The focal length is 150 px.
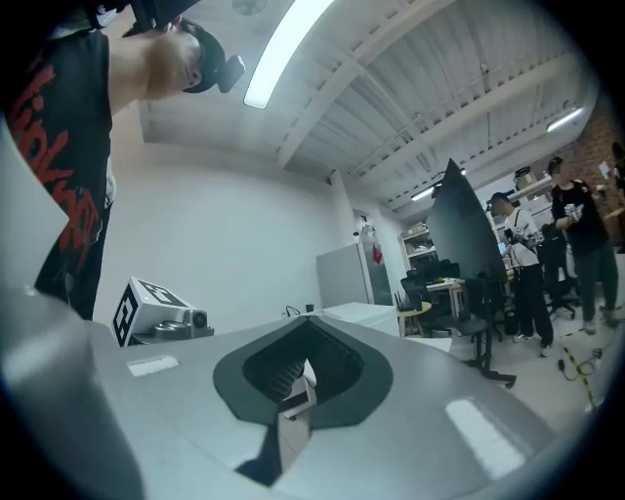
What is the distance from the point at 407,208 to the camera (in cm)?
362.2

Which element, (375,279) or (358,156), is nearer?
(375,279)

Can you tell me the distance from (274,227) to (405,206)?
380.4 cm

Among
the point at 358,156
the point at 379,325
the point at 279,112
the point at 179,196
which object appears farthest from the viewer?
the point at 358,156

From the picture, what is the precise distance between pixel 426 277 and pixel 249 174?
363.3 centimetres

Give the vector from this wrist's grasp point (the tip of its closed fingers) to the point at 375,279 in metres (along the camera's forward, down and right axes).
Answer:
(1.110, 0.253, 0.575)

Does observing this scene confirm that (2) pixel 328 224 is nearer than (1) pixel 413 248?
Yes

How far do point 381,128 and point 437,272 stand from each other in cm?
283.7

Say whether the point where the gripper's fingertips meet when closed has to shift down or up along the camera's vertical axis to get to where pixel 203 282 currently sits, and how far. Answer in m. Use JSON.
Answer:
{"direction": "down", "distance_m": 0.258}

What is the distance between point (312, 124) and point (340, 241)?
5.012 feet

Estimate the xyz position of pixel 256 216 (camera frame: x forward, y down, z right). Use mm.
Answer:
(1504, -307, -581)

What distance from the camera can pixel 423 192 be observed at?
250.7 cm

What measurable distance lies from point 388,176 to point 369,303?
2705mm

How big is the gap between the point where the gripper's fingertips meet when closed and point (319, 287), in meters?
1.62

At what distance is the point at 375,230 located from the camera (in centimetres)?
235.2

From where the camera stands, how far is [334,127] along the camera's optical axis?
159.1 centimetres

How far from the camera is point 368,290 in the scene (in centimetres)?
113.6

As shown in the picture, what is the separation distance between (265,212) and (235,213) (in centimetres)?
32.2

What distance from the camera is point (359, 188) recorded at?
8.293 ft

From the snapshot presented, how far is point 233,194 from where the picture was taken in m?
1.43

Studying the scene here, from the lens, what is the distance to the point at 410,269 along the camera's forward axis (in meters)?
3.04

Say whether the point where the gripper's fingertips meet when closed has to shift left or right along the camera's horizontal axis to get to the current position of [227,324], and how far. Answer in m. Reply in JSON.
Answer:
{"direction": "left", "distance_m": 0.685}

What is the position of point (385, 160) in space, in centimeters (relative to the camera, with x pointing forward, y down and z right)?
(219.1, -146.2, 128.7)

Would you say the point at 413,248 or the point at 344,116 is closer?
the point at 344,116

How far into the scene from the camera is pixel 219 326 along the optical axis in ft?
3.27

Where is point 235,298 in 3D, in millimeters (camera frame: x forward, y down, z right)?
(1150, 460, -646)

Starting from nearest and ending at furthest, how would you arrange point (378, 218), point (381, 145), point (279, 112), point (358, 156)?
1. point (279, 112)
2. point (381, 145)
3. point (358, 156)
4. point (378, 218)
